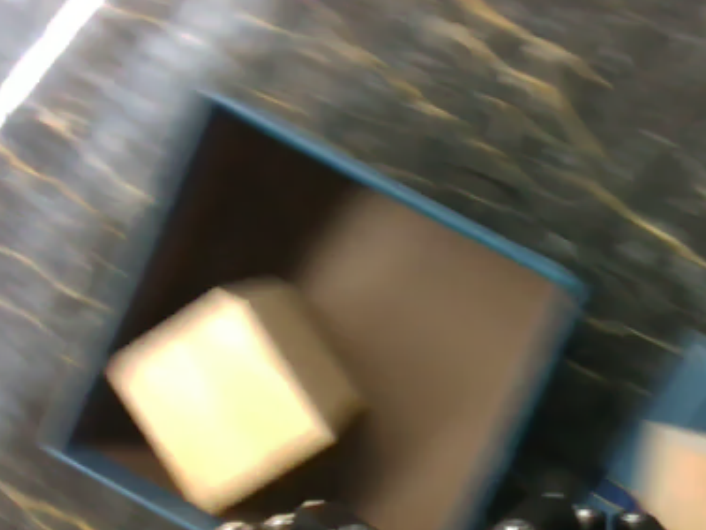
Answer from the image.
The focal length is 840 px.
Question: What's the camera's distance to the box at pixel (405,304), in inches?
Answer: About 14.3 in from the camera.

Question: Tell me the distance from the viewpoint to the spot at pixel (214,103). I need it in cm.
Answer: Maybe 31.7 cm.

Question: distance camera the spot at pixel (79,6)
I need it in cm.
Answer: Looks like 38.8 cm.

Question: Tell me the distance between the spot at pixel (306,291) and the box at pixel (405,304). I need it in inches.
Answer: I'd say 1.7 in.

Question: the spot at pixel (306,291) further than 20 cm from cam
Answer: Yes.

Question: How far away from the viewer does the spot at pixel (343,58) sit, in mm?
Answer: The spot at pixel (343,58) sits about 367 mm away.

